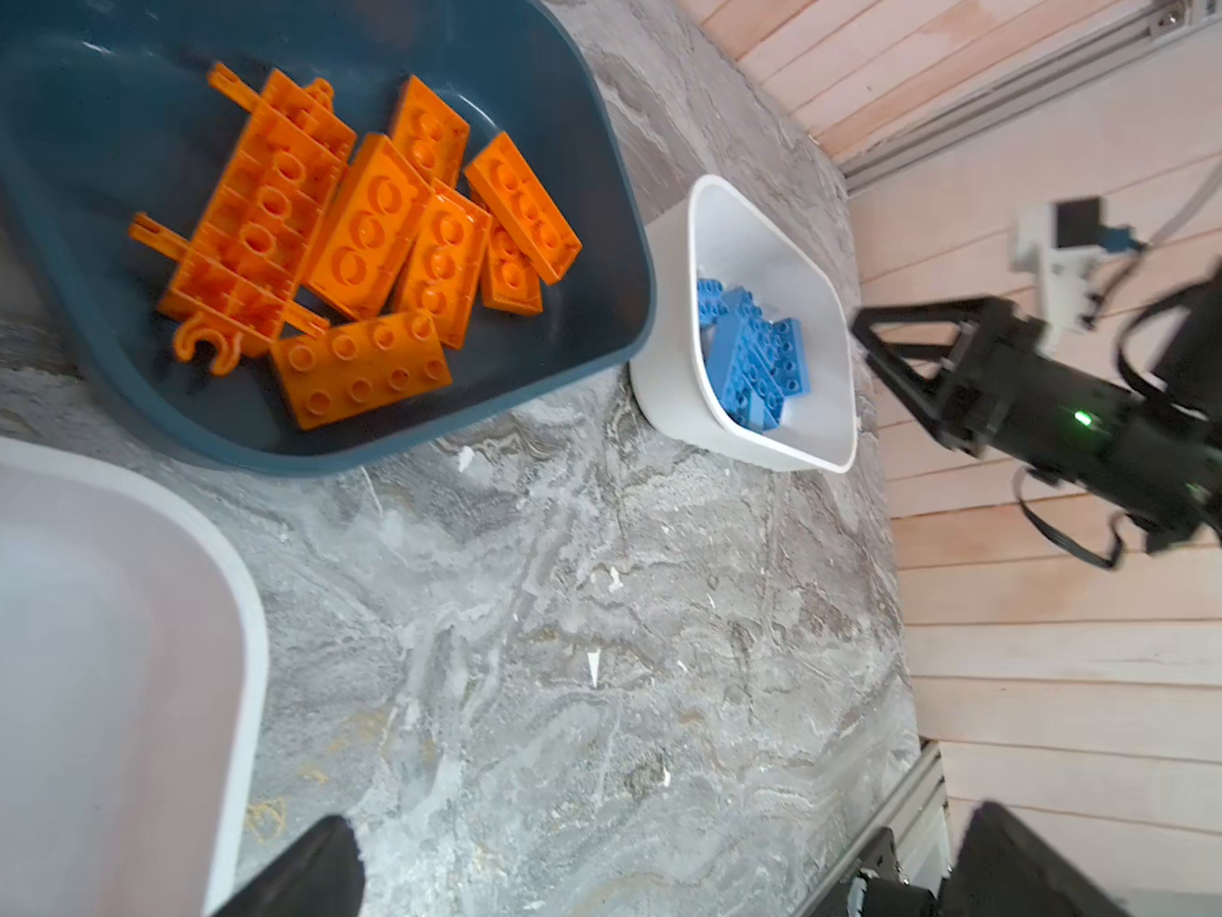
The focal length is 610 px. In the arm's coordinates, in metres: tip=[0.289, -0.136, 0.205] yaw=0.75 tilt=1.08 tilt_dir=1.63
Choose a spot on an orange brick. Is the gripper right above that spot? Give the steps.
Orange brick: at (369, 365)
Going straight down, the gripper lands at: (224, 759)
Gap right in the image ≈ 0.020 m
Gap up in the image ≈ 0.139 m
Image right, in the arm's axes = (cos(yaw), sin(yaw)) = (cos(0.75), sin(0.75)) = (0.732, 0.682)
Image up, in the arm's axes = (-sin(yaw), cos(yaw)) = (-0.682, 0.732)
Move = gap right × image right + gap up × image up = 0.020 × (0.732, 0.682) + 0.139 × (-0.682, 0.732) = (-0.080, 0.115) m
New position = tip + move = (0.289, -0.136) + (-0.080, 0.115) = (0.209, -0.021) m
Distance to move = √((-0.080)² + 0.115²) = 0.140 m
Lined up (within 0.02 m)? 0.140 ≥ 0.02, so no
